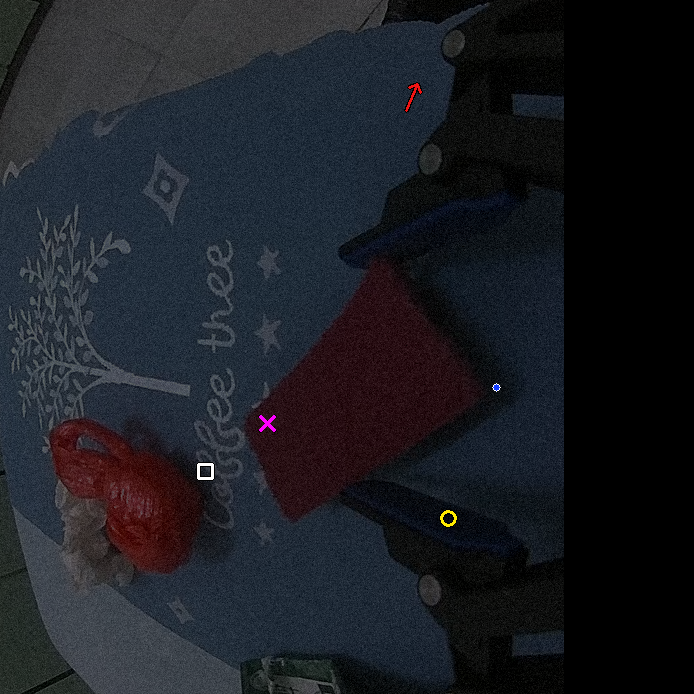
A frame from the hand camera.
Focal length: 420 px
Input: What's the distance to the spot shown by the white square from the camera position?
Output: Roughly 0.189 m.
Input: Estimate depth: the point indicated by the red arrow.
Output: Roughly 0.117 m.
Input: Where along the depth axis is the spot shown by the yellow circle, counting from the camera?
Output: Roughly 0.082 m.
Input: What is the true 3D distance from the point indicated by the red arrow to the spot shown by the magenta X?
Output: Roughly 0.128 m.
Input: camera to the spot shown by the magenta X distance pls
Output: Roughly 0.142 m.
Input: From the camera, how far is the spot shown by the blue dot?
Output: Roughly 0.116 m.
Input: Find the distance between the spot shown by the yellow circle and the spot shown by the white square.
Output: Roughly 0.131 m.
